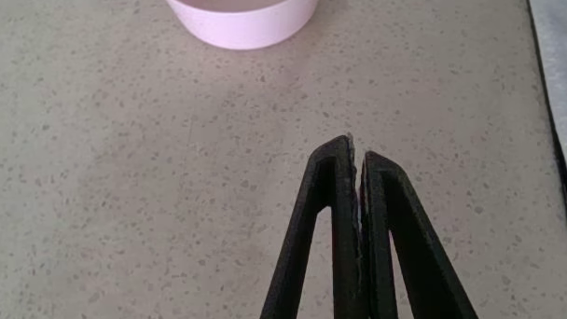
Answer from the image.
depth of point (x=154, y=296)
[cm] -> 32.6 centimetres from the camera.
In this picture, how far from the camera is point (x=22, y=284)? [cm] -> That's 33.5 centimetres.
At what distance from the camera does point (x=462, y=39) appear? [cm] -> About 42.0 centimetres from the camera.
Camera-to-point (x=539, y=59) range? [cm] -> 40.8 centimetres, roughly.
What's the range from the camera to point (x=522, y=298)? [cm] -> 31.4 centimetres, roughly.
